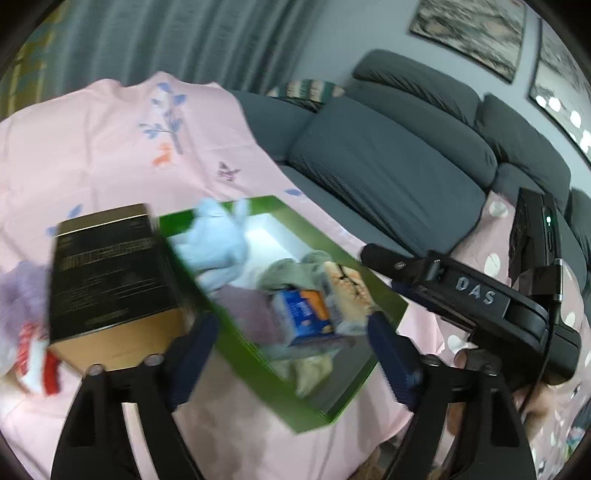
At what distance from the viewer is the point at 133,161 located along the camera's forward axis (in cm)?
38.9

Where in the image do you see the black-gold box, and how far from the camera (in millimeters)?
(111, 266), 142 millimeters

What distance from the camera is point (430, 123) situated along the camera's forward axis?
0.63m

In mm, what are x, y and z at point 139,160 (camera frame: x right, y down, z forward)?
(-347, -210, 398)

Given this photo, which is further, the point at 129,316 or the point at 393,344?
the point at 129,316

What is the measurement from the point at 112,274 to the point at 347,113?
83.6cm

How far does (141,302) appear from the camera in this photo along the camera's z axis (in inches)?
5.33

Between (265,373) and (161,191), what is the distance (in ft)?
1.30

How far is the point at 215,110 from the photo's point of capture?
51.3 centimetres

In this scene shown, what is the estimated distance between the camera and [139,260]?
0.522 feet

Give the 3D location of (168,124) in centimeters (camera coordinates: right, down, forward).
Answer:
(-29.9, -30.8, 42.5)

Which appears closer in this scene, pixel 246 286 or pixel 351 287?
pixel 351 287

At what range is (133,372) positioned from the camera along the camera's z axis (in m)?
0.06

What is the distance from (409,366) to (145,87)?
0.73 meters

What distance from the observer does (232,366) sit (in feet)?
0.66

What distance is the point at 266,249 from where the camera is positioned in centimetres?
37.3

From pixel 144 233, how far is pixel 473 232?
0.75 metres

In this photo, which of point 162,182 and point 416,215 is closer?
point 162,182
